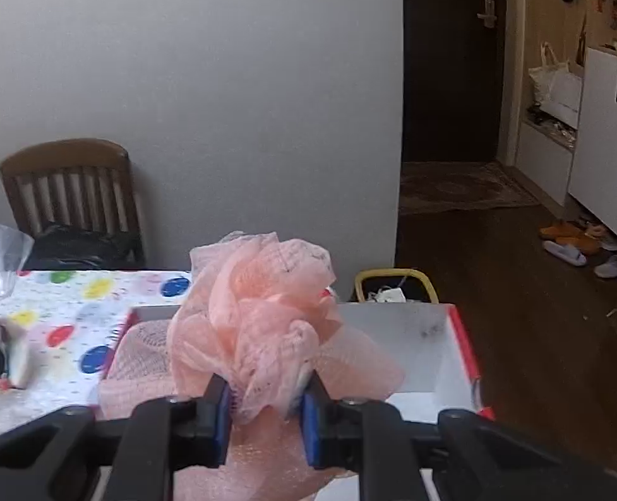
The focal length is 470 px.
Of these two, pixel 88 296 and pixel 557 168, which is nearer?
pixel 88 296

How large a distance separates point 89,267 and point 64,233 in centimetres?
22.8

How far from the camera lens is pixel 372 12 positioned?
1.09 m

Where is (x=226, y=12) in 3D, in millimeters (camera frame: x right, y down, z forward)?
(-195, -601, 1066)

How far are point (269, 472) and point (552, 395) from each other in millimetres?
1503

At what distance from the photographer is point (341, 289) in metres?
1.50

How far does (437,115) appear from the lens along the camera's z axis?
2848mm

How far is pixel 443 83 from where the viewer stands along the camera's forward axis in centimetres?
274.6

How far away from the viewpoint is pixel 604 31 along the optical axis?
181.8 centimetres

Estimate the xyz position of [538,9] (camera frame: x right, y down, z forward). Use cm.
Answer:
(142.4, -146.5, 234.7)

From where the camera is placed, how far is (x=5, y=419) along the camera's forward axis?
1.282 ft

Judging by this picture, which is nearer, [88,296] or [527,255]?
[88,296]

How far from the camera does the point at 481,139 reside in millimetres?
2946

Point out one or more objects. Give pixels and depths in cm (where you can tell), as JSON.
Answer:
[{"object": "pink mesh bath pouf", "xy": [260, 319]}, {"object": "bench", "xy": [77, 306], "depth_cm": 56.1}]

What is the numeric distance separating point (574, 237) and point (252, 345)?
2390 millimetres

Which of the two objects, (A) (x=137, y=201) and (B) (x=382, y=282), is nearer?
(A) (x=137, y=201)

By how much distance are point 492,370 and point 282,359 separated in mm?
1512

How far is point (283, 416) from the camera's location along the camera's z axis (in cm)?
12.5
